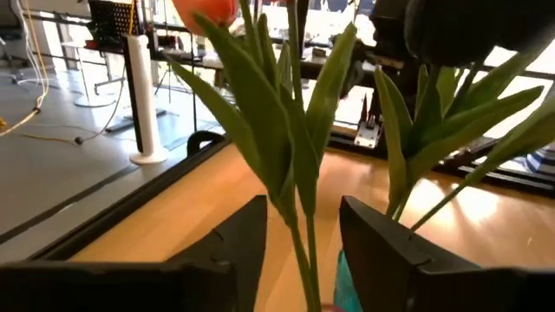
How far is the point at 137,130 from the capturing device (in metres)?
2.26

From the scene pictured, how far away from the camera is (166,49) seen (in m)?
2.31

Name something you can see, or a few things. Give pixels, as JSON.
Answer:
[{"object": "green tulip stem", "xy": [298, 251]}]

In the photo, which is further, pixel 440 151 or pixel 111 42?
pixel 111 42

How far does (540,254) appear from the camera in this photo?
1.491 ft

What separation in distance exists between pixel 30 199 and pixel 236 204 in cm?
189.4

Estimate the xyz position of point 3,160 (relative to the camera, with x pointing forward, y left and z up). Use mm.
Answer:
(2041, 2034, -13)

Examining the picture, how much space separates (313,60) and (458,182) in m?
0.69

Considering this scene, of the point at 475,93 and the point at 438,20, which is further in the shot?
the point at 475,93

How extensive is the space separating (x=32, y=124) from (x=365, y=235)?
3.47 meters

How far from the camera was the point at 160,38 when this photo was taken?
7.564ft

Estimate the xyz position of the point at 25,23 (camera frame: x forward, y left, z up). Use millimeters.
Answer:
(3461, 3164, 1680)

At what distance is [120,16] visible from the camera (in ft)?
6.75

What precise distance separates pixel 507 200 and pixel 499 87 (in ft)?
1.98

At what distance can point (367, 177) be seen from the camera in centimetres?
62.9

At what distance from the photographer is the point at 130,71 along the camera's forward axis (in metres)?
2.04

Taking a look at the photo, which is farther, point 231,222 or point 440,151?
point 440,151

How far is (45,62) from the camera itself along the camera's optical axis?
367.6 cm
